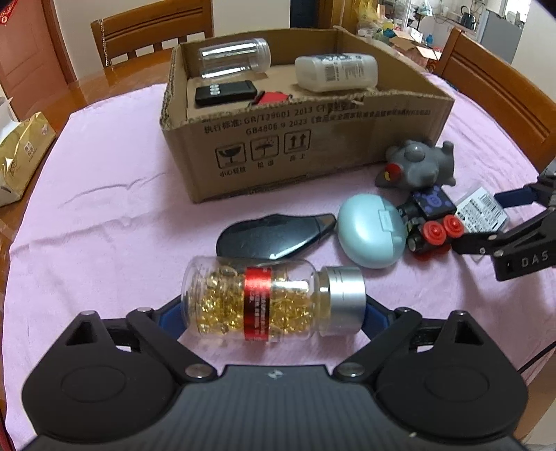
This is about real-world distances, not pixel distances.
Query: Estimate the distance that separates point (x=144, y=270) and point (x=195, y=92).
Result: 209 mm
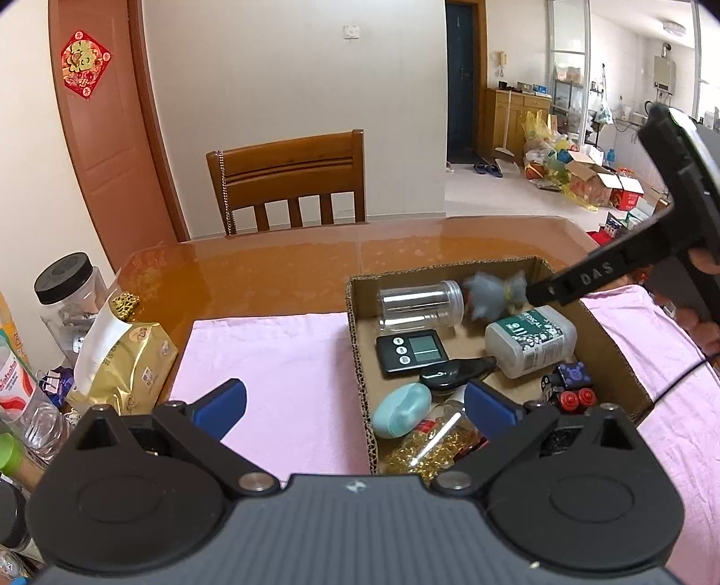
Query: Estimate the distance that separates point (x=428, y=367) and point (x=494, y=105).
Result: 3700 mm
